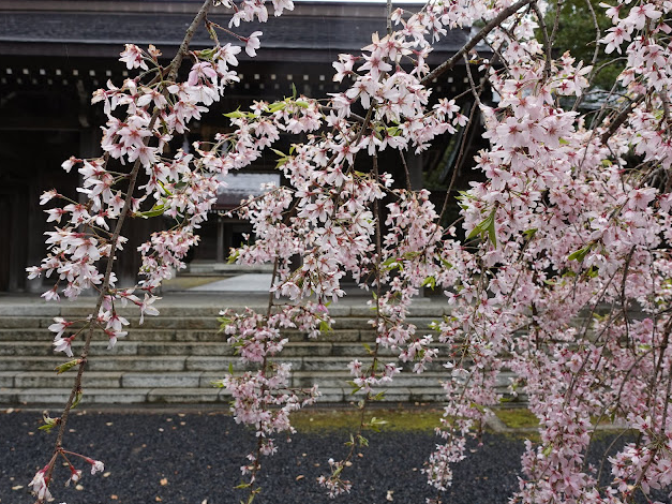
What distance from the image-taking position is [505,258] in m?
2.23

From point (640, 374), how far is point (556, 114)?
278 centimetres

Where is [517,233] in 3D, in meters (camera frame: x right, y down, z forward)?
(0.69, -0.07, 1.63)

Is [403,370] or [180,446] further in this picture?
[403,370]

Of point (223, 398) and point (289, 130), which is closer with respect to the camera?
point (289, 130)

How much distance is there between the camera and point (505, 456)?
13.0 feet

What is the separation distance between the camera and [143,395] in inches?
207

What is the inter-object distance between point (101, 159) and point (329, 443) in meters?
3.81

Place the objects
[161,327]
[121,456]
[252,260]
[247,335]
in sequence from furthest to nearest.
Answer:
[161,327]
[121,456]
[252,260]
[247,335]

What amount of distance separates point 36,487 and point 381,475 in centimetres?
320

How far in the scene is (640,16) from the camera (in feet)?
4.07

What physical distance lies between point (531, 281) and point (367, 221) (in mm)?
1325

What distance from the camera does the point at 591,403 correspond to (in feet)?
7.94

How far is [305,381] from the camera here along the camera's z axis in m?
5.48

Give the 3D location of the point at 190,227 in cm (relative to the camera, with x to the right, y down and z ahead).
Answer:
(-81, -13, 237)

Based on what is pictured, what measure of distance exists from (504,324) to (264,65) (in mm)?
5356

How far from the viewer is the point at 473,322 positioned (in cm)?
176

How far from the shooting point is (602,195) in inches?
91.8

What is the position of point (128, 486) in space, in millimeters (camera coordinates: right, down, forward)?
(-1667, 1878, 3422)

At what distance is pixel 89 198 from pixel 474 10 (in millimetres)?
2197

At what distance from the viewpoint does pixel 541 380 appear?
2708 mm

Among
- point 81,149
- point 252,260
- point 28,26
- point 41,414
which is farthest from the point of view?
point 28,26
